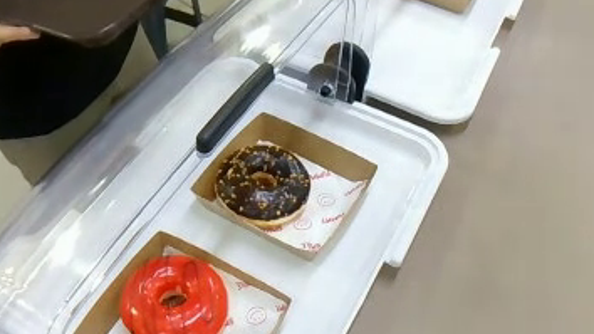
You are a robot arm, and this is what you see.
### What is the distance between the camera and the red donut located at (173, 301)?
50.5 centimetres

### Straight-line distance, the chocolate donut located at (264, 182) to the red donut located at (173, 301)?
15.5 centimetres

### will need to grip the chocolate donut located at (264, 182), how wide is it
9.3 centimetres

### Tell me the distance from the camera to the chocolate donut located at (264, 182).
59.2 centimetres

